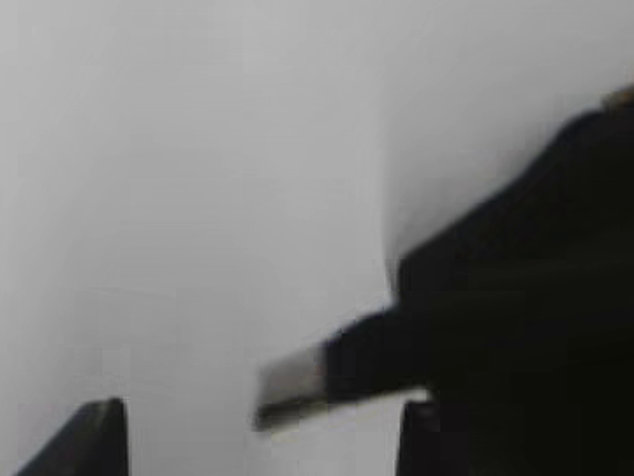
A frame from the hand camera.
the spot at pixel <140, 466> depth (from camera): 338 mm
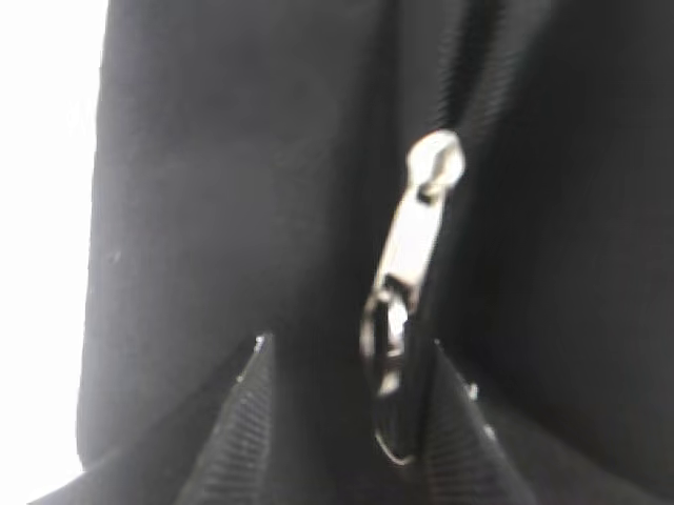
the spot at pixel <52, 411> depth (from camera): 171 mm
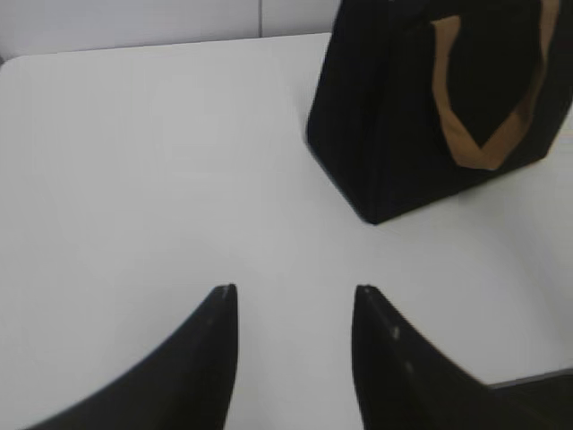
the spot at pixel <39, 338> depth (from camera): 367 mm
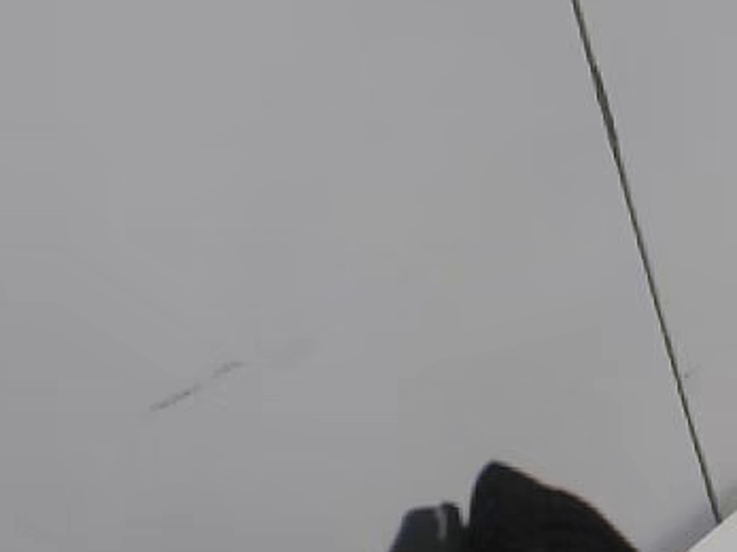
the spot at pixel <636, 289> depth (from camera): 574 mm
